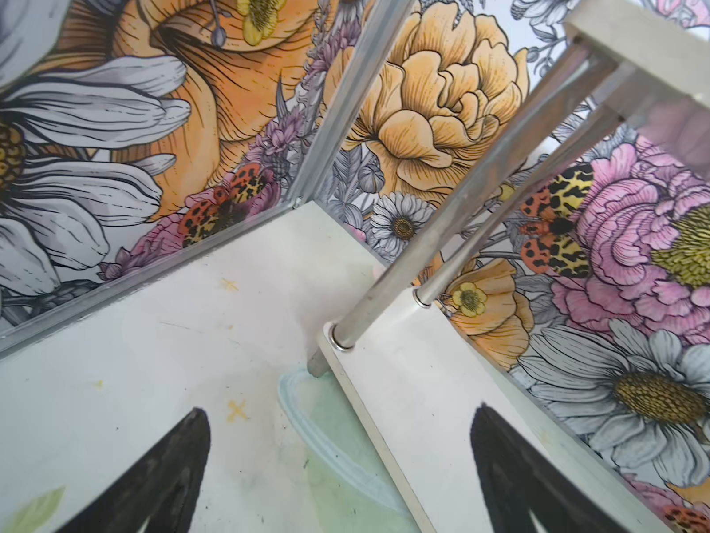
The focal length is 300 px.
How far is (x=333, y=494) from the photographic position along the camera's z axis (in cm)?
28.1

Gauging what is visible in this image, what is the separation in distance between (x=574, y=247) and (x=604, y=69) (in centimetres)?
36.3

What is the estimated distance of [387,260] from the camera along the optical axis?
0.592 metres

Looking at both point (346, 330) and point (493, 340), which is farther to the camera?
point (493, 340)

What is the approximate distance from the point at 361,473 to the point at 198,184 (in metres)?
0.341

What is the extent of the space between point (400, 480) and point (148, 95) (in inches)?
14.07

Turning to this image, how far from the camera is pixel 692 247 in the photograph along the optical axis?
38.9 cm

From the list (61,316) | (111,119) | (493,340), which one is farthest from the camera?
(493,340)

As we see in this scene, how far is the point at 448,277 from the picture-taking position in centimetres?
37.7

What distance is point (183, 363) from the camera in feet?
0.914

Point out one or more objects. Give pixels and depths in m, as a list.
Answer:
- shelf [426, 398]: 0.324 m

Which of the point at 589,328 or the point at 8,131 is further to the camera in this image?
the point at 589,328

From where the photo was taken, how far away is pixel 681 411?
47.0 cm

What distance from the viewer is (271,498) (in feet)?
0.834

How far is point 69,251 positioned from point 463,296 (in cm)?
54.1

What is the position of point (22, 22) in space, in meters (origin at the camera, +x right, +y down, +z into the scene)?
(-0.174, -0.119, 0.145)

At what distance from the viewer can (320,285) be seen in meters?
0.432

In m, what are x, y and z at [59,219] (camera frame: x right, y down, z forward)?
(-0.238, -0.036, 0.230)
